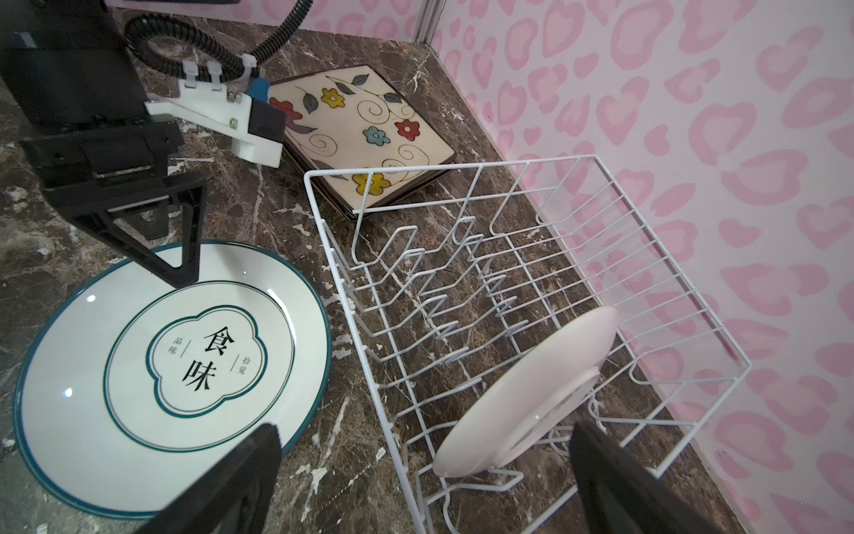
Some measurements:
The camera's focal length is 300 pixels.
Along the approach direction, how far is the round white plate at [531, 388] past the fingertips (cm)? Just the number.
8.0
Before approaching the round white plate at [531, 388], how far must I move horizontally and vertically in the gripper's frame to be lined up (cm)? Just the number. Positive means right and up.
6.9, -6.4
